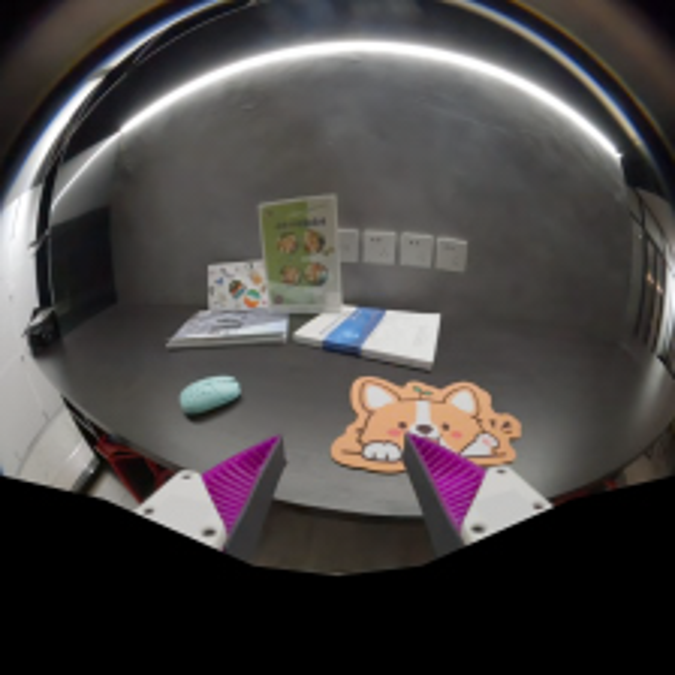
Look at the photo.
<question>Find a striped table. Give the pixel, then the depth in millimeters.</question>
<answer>I can't see the striped table here.</answer>
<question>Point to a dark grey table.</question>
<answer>x=302, y=393</answer>
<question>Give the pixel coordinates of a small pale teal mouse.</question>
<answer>x=209, y=393</answer>
